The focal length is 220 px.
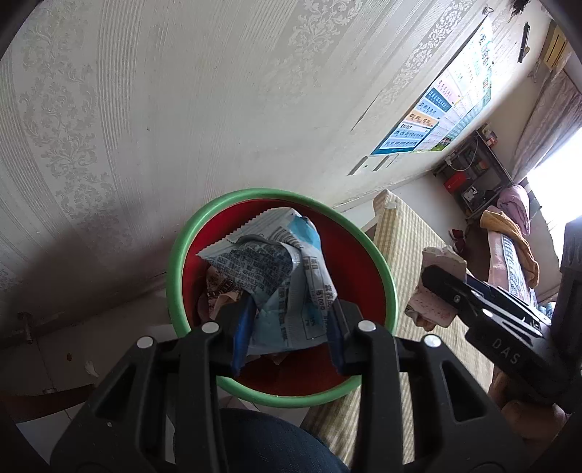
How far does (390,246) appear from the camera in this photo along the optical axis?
34.8cm

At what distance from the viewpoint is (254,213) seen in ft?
0.926

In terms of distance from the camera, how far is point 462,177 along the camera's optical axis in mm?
1847

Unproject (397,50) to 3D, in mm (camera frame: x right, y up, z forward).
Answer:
(176, 290, 246)

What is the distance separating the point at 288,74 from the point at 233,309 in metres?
0.256

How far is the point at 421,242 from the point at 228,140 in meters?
0.397

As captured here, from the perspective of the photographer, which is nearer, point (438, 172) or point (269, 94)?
point (269, 94)

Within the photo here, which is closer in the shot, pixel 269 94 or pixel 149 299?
pixel 269 94

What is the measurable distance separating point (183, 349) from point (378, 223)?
394mm

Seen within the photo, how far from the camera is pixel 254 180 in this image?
1.320 feet

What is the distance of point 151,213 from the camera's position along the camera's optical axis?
299 millimetres

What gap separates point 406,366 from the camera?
6.1 centimetres

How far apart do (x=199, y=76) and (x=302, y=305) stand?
21.5 centimetres

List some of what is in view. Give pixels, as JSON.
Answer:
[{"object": "bed", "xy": [510, 251]}]

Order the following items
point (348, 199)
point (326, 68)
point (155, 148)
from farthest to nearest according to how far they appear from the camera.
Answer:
point (348, 199)
point (326, 68)
point (155, 148)

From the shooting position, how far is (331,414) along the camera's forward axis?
179 mm

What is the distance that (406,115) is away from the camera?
493mm

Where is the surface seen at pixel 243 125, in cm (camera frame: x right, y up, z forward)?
(-5.9, 13.3, 26.6)
